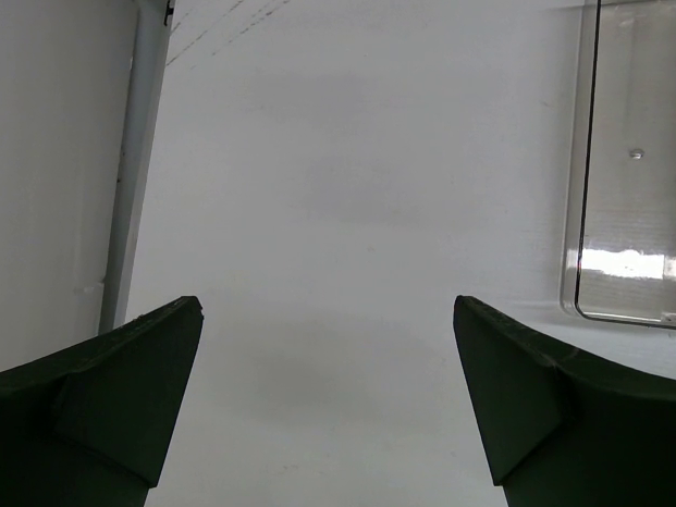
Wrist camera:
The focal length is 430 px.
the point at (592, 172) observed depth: 29.4 centimeters
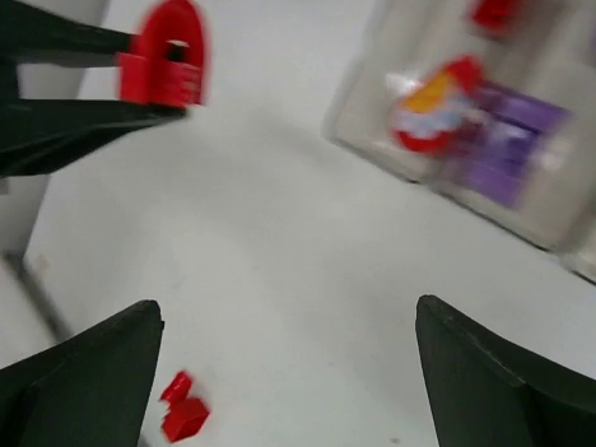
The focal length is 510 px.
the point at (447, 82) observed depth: 29.7 centimeters
